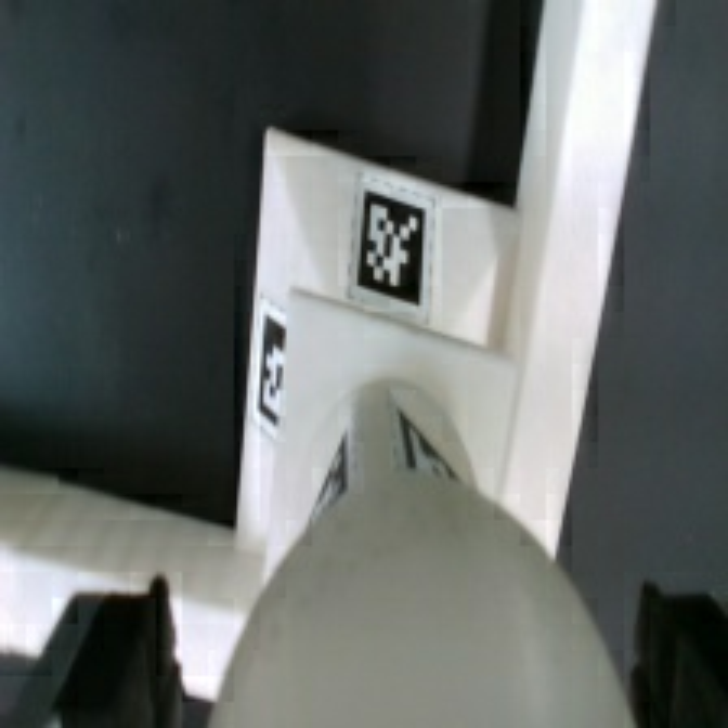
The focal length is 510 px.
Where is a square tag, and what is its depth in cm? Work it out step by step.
Position in the image: (391, 271)
Endpoints: (355, 245), (430, 251)
Size in the image = √((430 - 355)² + (251 - 245)²) = 75 px
Actual size ≈ 2.4 cm
Depth = focal length · actual size / size in the image = 510 · 2.4 / 75 = 16.3 cm
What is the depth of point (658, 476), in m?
0.20
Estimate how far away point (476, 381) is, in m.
0.12
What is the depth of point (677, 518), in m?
0.21
